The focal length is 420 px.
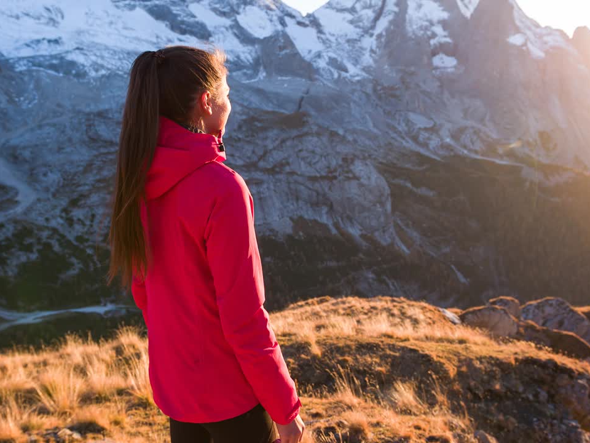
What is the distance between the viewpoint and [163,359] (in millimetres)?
1950

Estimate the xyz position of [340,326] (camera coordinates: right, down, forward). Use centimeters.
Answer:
(100, 230, 915)

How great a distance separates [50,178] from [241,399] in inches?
3656

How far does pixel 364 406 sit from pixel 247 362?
13.4ft

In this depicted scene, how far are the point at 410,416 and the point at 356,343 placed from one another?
2.23 meters

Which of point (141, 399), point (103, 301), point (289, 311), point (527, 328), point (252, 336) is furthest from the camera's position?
point (103, 301)

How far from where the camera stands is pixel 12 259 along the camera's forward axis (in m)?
61.0

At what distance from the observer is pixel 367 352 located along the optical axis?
22.7 ft

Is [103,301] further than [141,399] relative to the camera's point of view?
Yes

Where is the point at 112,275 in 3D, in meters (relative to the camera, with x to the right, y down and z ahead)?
(-0.99, 0.29, 2.32)

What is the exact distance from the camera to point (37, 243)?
216ft

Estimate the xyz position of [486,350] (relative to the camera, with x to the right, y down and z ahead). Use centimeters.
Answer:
(332, 223, 714)

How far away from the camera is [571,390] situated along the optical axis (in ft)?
19.0

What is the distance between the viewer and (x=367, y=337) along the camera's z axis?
771 centimetres

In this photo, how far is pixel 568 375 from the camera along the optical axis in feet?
19.5

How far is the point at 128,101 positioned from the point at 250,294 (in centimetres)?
100

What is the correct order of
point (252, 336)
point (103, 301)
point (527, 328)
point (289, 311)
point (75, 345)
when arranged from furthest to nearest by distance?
point (103, 301) > point (289, 311) > point (527, 328) > point (75, 345) > point (252, 336)

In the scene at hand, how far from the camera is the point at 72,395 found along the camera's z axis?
554cm

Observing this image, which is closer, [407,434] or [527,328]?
[407,434]

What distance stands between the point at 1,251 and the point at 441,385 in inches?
2799

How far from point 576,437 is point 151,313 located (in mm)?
5729

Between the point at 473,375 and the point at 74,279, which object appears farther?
the point at 74,279

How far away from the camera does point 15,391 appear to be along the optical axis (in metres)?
5.90
